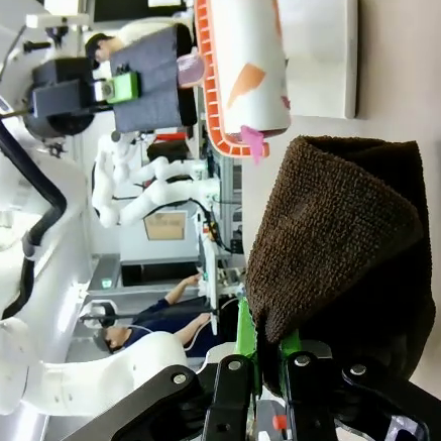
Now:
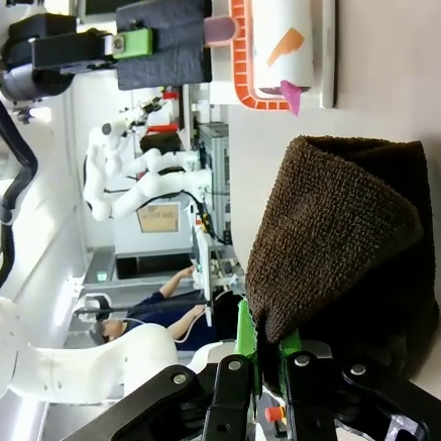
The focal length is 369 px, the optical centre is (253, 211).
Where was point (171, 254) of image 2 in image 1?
[176, 262]
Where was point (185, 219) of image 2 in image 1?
[191, 227]
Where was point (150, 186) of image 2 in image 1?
[158, 194]
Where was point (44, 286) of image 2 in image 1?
[49, 291]
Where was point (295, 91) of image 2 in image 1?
moved
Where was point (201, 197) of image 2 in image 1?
[209, 205]
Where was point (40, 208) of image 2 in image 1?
hidden
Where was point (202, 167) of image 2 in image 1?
[210, 175]
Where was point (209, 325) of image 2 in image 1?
[214, 334]
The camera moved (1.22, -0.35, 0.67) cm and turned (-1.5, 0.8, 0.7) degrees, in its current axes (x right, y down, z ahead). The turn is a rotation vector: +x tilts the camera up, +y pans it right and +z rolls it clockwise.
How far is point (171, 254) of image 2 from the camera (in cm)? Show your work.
Match in image 1: (176, 262)
Lens distortion: small
With the camera's turn undone = (176, 262) rotated by (1.5, -0.8, -0.7) degrees = (171, 253)
Disparity in y = 253 - 254 = -1 px, too small to triangulate
Depth by eye ≈ 566.4 cm
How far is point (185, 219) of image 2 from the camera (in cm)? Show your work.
Match in image 1: (191, 227)
Lens distortion: small
With the camera's turn undone = (191, 227) rotated by (1.5, -0.8, -0.7) degrees = (186, 218)
Disparity in x = 186 - 185 = 1 px, too small to triangulate
Depth by eye ≈ 321.2 cm
